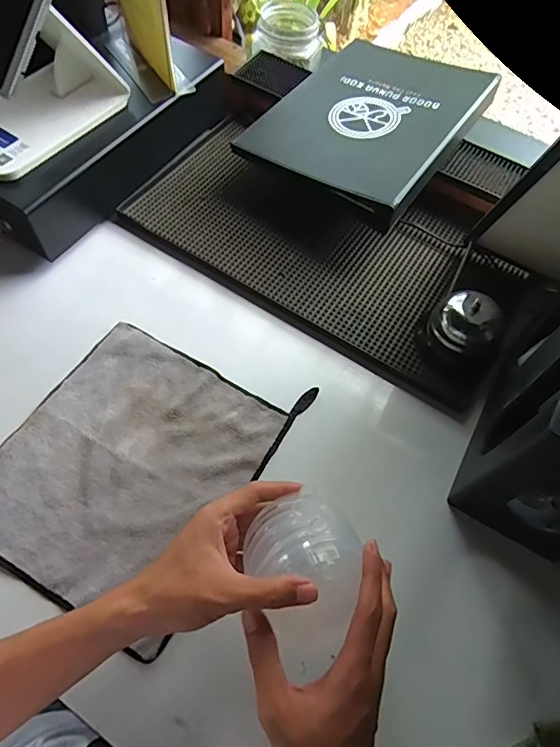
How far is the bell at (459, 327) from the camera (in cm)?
53.7
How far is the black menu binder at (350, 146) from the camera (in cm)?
63.4
